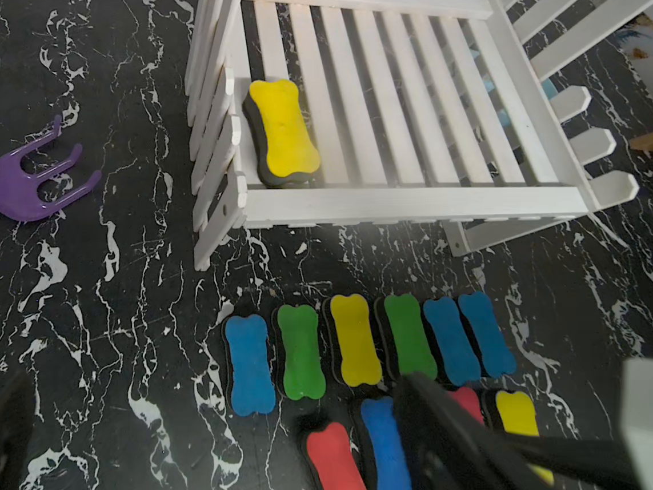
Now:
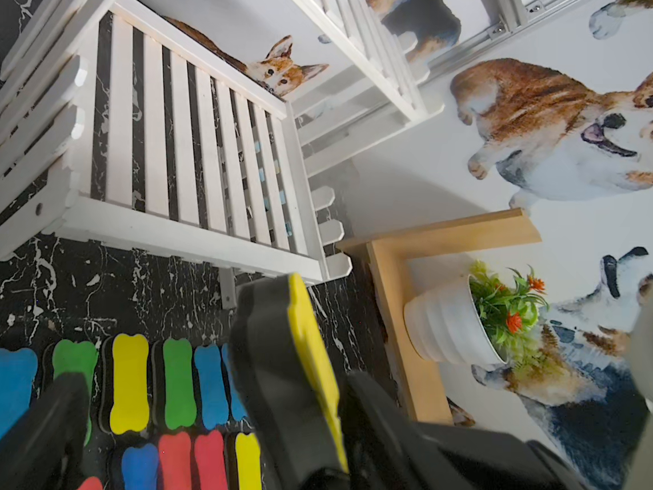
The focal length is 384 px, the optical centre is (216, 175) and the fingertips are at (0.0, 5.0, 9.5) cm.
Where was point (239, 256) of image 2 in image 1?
[447, 207]
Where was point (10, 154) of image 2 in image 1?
[204, 159]
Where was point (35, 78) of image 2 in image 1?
[205, 90]
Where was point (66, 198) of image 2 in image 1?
[239, 200]
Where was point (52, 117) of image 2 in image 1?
[221, 124]
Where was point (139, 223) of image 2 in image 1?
[318, 200]
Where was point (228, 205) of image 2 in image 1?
[423, 150]
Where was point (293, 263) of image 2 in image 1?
[534, 199]
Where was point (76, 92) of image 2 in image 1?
[230, 101]
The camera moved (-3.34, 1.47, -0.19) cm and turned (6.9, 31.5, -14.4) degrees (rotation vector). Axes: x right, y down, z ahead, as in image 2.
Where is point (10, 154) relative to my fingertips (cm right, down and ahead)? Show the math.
Same point in image 1: (204, 159)
Lens distortion: small
With the camera's turn undone = (204, 159) rotated by (-6.9, -31.5, 14.4) degrees = (-35, 174)
Shift in x = -35 - 10 = -45 px
Pixels from centre = -35 - 216 = -251 px
Depth = (focal length * move right - pixels from centre * move ahead) / shift = (384 * (-3.34) - (-251) * (-0.19)) / (-45) = (-1282.56 - 47.69) / (-45) = -1330.25 / (-45) = 29.6 cm
Right of the camera = (x - centre x) * depth / focal length = (10 - 216) * 29.6 / 384 = -15.9 cm
Down from the camera = (y - centre y) * depth / focal length = (154 - 175) * 29.6 / 384 = -1.6 cm
Offset = (right, down, depth) - fingertips = (-15.9, -1.6, 29.6) - (0.0, 5.0, 9.5) = (-15.9, -6.6, 20.1) cm
Between the fingers? no
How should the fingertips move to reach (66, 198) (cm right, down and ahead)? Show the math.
Same point in image 1: (239, 200)
Lens distortion: small
With the camera's turn undone = (239, 200) rotated by (-6.9, -31.5, 14.4) degrees = (-3, 230)
Shift in x = -3 - 66 = -69 px
Pixels from centre = -3 - 216 = -219 px
Depth = (focal length * move right - pixels from centre * move ahead) / shift = (384 * (-3.34) - (-219) * (-0.19)) / (-69) = (-1282.56 - 41.61) / (-69) = -1324.17 / (-69) = 19.2 cm
Right of the camera = (x - centre x) * depth / focal length = (66 - 216) * 19.2 / 384 = -7.5 cm
Down from the camera = (y - centre y) * depth / focal length = (198 - 175) * 19.2 / 384 = 1.1 cm
Offset = (right, down, depth) - fingertips = (-7.5, 1.1, 19.2) - (0.0, 5.0, 9.5) = (-7.5, -3.9, 9.7) cm
Between the fingers? no
